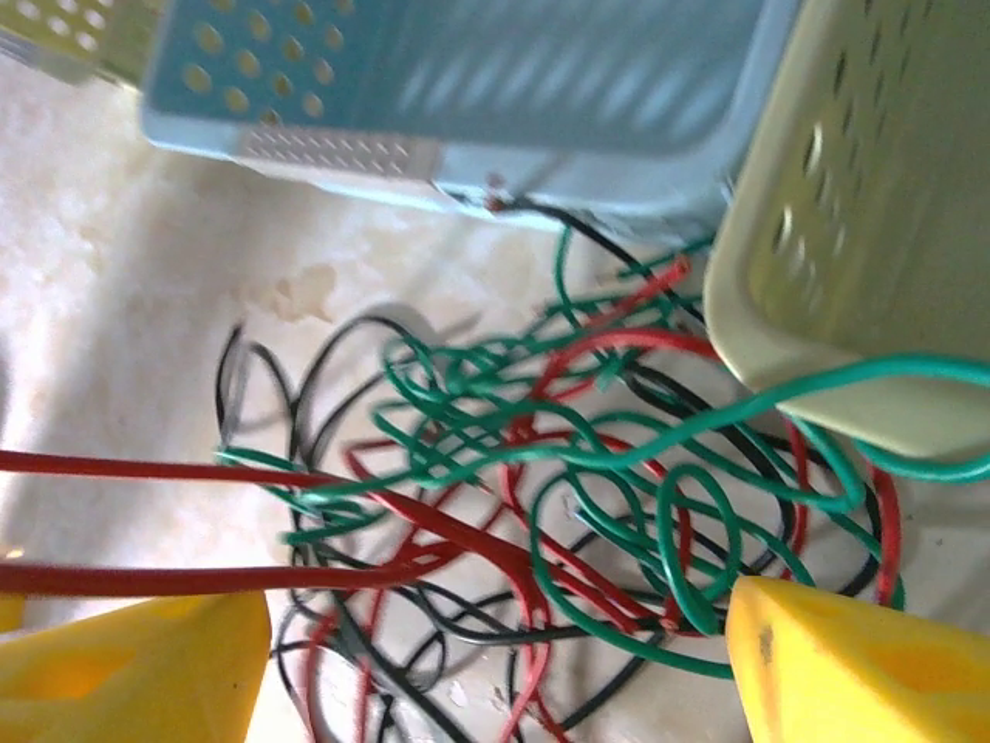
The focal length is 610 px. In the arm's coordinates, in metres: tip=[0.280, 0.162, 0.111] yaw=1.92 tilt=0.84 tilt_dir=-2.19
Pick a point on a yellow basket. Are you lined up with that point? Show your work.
Yellow basket: at (851, 256)
Spot straight below the gripper: (669, 563)
Offset right in the picture: about 0.052 m
Offset up in the picture: about 0.078 m
Picture right, in the arm's axes = (cos(yaw), sin(yaw)) = (cos(1.92), sin(1.92)) = (-0.342, 0.940)
Picture up, in the arm's axes = (-sin(yaw), cos(yaw)) = (-0.940, -0.342)
Move = offset right * picture right + offset up * picture up = 0.052 * (-0.342, 0.940) + 0.078 * (-0.940, -0.342) = (-0.091, 0.022) m
Target = tip + move = (0.280, 0.162) + (-0.091, 0.022) = (0.189, 0.184) m
Length of the move = sqrt((-0.091)^2 + 0.022^2) = 0.094 m
Lined up (within 0.02 m)? 0.094 >= 0.02, so no
